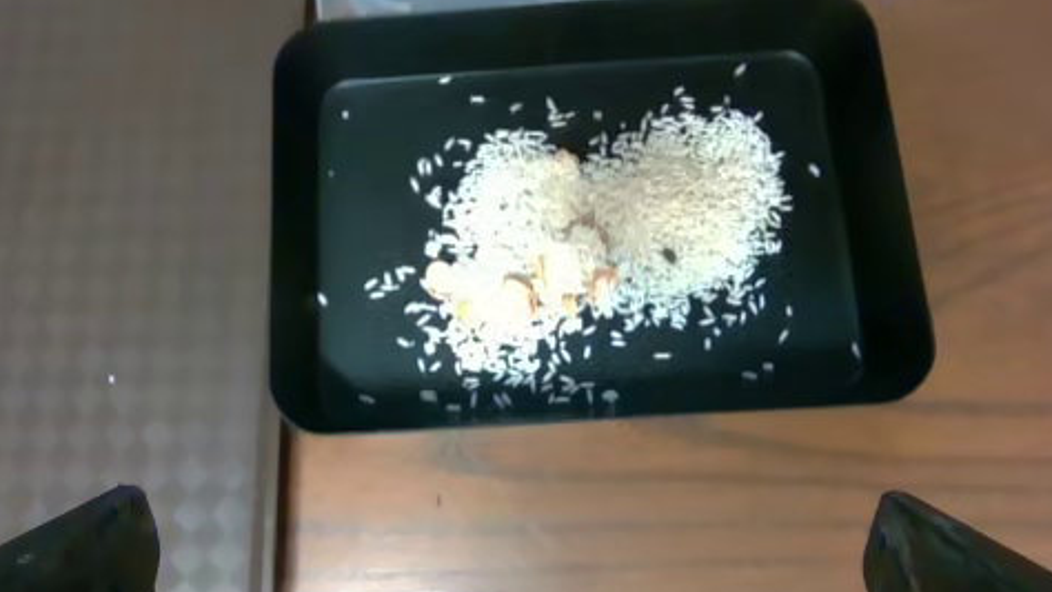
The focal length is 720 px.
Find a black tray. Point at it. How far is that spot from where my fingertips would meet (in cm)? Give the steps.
Where the fingertips would meet: at (500, 553), depth ≈ 9.5 cm
Black tray: at (604, 56), depth ≈ 35.5 cm
Ahead = object depth − fingertip depth = 35.5 − 9.5 = 26.0 cm
Right of the fingertips ≈ 5.1 cm
Down from the fingertips ≈ -15.0 cm
Distance = √(ahead² + right² + down²) = √(26.0² + 5.1² + (-15.0)²) = 30.4 cm
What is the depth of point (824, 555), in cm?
31.2
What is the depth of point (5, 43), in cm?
37.3
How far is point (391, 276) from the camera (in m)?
0.340
